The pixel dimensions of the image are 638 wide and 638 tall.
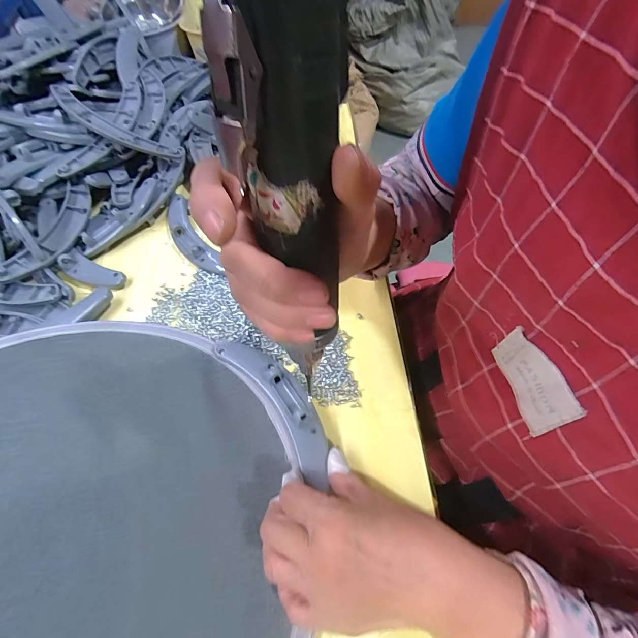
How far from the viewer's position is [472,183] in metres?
0.28

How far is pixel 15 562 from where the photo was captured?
0.815 feet

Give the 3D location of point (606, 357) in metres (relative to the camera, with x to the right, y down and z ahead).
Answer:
(0.150, 0.020, 0.192)

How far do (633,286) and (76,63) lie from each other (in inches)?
27.40

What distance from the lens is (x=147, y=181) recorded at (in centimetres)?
49.0

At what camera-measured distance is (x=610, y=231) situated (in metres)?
0.17

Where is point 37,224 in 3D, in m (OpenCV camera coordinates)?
(-0.357, -0.120, 0.469)

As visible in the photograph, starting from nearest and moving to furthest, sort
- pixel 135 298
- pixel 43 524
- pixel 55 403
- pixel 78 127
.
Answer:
pixel 43 524
pixel 55 403
pixel 135 298
pixel 78 127

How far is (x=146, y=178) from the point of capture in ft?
1.62

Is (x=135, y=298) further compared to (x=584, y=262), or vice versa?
(x=135, y=298)

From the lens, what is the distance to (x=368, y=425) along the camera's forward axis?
12.52 inches

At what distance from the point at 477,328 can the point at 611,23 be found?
0.590ft

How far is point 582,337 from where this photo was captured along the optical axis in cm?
20.0

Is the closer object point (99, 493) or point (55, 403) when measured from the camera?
point (99, 493)

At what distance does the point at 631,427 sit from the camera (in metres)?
0.18

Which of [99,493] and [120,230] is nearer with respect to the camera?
[99,493]

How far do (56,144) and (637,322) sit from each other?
2.052 ft

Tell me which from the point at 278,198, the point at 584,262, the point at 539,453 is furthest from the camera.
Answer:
the point at 539,453

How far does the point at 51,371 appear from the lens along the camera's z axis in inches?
13.23

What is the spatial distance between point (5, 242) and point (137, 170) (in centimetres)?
17.6

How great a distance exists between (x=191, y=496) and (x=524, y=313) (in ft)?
0.89

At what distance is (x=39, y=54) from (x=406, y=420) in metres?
0.64

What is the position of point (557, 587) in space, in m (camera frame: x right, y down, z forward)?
(0.132, 0.149, 0.205)
